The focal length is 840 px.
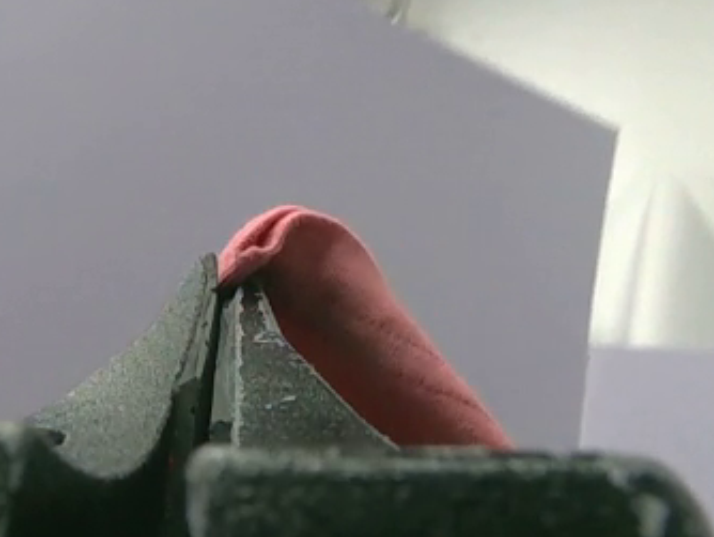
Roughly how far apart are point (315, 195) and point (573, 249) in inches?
16.72

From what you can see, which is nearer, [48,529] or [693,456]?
[48,529]

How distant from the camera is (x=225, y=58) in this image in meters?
0.933

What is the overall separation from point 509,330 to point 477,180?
20.4 centimetres

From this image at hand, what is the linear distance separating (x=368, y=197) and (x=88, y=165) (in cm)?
35.0

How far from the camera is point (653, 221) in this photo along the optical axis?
1325mm

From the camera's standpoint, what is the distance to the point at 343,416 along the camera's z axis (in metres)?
0.085

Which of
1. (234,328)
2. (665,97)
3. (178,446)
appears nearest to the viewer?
(178,446)

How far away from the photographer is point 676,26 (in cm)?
139.7

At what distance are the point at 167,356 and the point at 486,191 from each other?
3.491 ft

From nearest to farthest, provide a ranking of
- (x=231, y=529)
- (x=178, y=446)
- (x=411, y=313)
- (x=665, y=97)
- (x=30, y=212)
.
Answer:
(x=231, y=529), (x=178, y=446), (x=30, y=212), (x=411, y=313), (x=665, y=97)

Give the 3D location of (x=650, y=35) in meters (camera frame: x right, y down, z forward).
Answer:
(0.494, -0.395, 1.440)

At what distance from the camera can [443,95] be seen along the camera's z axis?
3.598 feet

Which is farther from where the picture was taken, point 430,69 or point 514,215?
point 514,215

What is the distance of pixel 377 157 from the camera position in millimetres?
1045

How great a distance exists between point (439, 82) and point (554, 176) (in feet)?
0.764

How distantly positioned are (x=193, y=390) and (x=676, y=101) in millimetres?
1388

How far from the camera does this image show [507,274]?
115.9cm

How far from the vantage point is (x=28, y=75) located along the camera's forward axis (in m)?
0.817

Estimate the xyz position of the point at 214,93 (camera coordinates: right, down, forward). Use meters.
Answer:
(-0.161, -0.199, 0.926)

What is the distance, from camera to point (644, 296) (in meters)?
1.301

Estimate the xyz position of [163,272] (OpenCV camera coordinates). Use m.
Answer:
(-0.209, 0.005, 0.892)

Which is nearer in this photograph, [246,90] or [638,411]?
[246,90]
